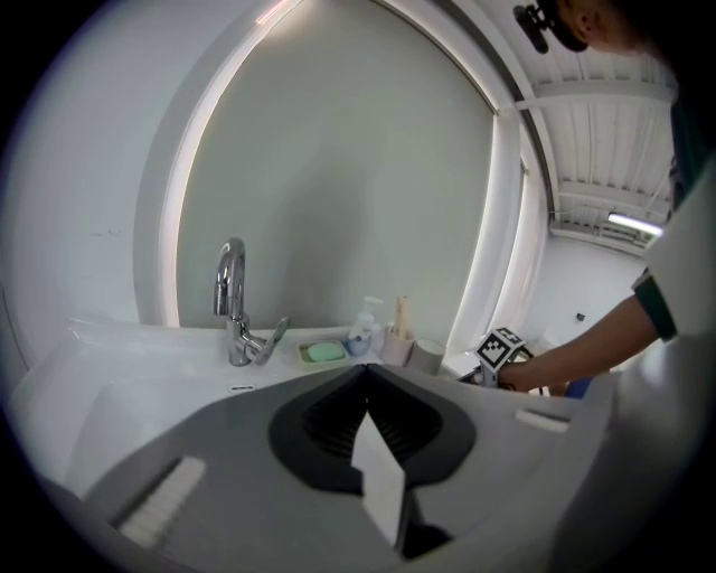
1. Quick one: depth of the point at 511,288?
The camera is 160.9 centimeters from the point at 511,288.
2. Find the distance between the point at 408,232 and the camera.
Maybe 69.2 centimeters.
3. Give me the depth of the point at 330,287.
About 58.0 centimeters from the camera.
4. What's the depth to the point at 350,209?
It's 54.1 centimeters away.
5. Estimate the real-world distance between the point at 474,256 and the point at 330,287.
My estimate is 107.0 centimeters.
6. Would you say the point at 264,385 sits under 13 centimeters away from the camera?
no
